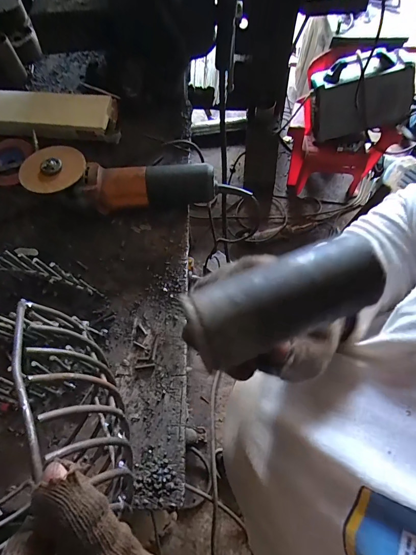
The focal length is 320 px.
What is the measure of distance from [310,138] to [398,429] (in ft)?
4.819

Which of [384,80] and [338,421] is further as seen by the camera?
[384,80]

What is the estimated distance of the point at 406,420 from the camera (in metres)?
0.202

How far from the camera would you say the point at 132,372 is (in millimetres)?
427

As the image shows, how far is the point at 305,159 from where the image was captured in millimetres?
1496

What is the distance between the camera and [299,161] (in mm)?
1555

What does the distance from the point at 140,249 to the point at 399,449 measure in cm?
41.6

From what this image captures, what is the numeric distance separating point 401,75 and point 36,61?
1.269 metres

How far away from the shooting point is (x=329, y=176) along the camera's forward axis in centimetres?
154.8

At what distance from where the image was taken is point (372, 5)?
1195 millimetres

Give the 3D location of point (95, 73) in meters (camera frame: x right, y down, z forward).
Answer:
(-0.230, -0.416, 0.660)

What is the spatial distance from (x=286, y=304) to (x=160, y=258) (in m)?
0.407

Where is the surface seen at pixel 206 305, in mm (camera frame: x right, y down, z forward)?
(-1, 9, 109)

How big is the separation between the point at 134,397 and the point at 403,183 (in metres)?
1.167

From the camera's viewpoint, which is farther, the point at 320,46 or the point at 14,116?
the point at 320,46

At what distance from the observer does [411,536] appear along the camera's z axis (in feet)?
0.522

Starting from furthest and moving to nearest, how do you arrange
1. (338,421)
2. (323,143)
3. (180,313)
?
1. (323,143)
2. (180,313)
3. (338,421)

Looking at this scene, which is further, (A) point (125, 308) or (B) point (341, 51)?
(B) point (341, 51)

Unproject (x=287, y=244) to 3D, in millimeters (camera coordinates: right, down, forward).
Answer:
(356, -147, 1447)

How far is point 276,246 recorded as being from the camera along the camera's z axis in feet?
4.647

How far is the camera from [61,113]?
57.9 centimetres

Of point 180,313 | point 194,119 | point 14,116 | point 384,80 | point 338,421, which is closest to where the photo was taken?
point 338,421

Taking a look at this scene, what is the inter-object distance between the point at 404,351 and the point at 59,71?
0.819m
